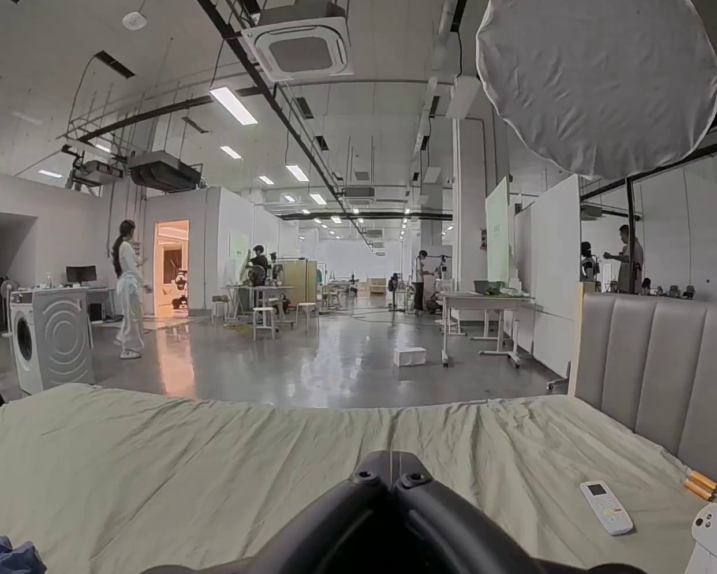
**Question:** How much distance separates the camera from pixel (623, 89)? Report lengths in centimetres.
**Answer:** 67.4 cm

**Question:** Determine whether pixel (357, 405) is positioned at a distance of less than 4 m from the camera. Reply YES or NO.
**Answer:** YES

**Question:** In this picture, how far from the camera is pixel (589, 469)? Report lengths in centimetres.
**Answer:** 47.7 cm

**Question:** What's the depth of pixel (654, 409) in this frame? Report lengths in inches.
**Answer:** 20.1 in

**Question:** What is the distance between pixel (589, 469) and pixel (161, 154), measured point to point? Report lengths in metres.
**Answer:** 7.532 m

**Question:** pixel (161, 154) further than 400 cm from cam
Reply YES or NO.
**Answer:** YES

